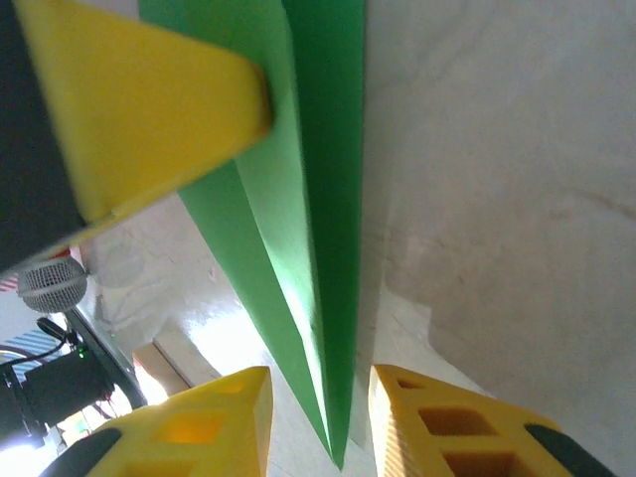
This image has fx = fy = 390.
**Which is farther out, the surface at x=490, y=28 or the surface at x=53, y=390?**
The surface at x=53, y=390 is further away.

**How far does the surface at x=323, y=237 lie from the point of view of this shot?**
That's 10.0 centimeters.

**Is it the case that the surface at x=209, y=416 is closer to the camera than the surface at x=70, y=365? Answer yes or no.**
Yes.

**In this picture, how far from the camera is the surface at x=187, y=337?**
Approximately 21.8 centimeters.

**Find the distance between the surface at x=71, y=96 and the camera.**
5.7 centimeters from the camera.

